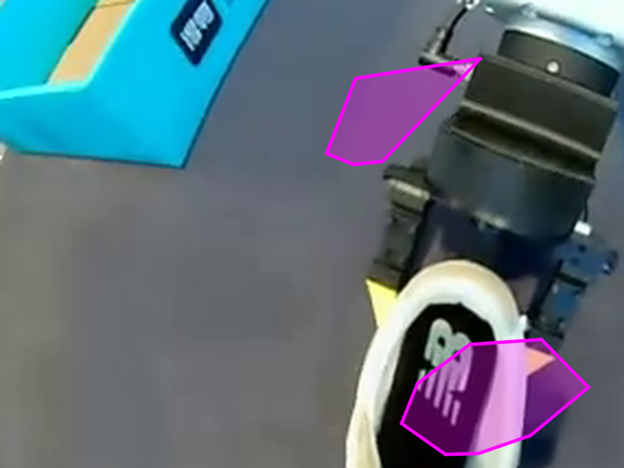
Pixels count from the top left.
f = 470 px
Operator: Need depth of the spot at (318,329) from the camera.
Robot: Roughly 32.9 cm.
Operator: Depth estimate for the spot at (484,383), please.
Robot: Roughly 24.9 cm.
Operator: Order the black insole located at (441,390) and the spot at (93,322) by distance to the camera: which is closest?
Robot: The black insole located at (441,390).
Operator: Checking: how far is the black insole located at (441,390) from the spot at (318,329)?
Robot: Roughly 10.4 cm.
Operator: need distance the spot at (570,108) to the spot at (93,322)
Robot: Roughly 40.3 cm.
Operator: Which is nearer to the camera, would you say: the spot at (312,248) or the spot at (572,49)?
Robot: The spot at (572,49).
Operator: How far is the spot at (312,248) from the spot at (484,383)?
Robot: Roughly 16.2 cm.
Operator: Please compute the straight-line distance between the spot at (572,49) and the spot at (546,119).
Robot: Roughly 3.6 cm.
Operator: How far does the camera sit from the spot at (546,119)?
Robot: Roughly 17.8 cm.
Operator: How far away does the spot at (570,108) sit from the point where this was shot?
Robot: Roughly 17.3 cm.
